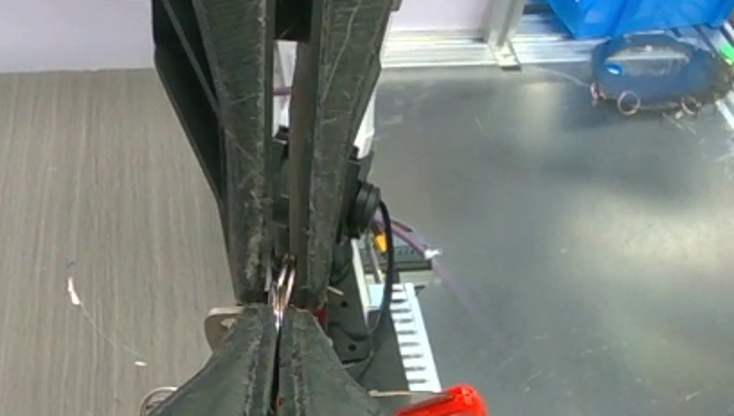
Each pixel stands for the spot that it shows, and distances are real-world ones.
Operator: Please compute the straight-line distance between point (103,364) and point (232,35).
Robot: ~483 mm
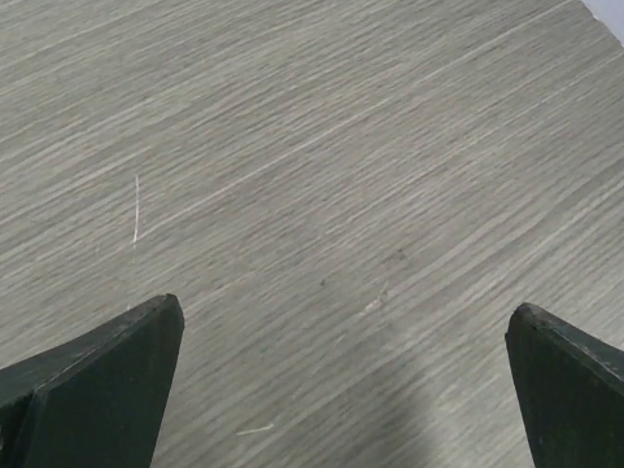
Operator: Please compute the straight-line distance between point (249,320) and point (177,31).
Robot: ~137 mm
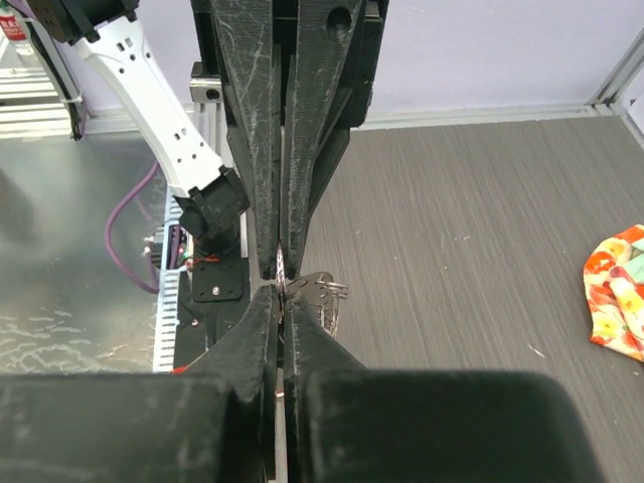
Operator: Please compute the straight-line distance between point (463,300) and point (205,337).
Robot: ~359 mm
